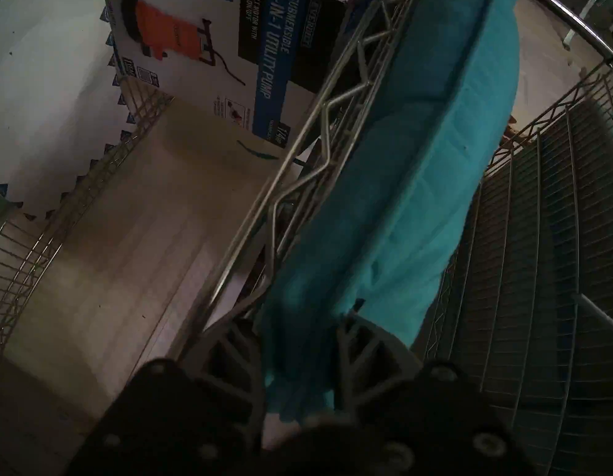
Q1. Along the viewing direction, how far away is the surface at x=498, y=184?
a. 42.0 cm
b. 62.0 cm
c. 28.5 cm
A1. b.

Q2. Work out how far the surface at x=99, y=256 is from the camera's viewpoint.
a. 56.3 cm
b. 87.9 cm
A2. a.

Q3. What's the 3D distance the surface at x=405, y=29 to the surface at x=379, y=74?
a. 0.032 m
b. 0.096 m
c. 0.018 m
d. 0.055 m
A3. d.

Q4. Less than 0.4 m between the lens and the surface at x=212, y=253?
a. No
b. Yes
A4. a.

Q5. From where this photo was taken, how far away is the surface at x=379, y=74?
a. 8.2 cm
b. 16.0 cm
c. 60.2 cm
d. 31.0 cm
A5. b.

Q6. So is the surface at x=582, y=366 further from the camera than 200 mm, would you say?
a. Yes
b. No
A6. a.

